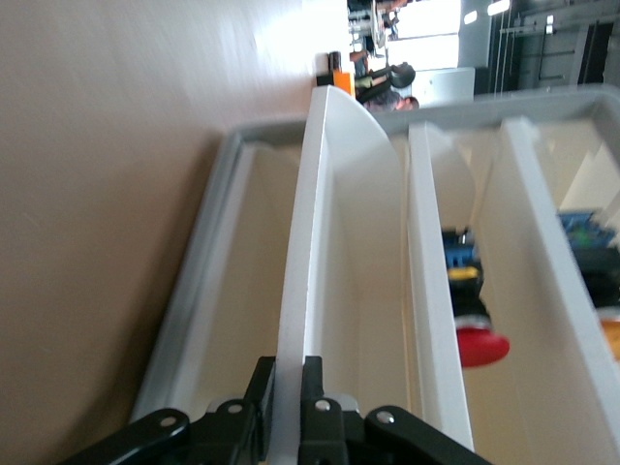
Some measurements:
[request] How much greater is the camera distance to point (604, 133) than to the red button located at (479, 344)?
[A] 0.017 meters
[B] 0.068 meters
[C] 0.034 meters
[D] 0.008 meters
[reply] [B] 0.068 meters
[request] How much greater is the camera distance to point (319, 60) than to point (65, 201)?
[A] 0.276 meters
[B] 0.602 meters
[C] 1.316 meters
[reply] [B] 0.602 meters
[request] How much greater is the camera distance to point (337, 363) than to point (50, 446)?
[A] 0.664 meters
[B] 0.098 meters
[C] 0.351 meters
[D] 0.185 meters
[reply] [B] 0.098 meters
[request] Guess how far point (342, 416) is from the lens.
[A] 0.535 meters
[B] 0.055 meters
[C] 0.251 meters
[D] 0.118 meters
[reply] [D] 0.118 meters
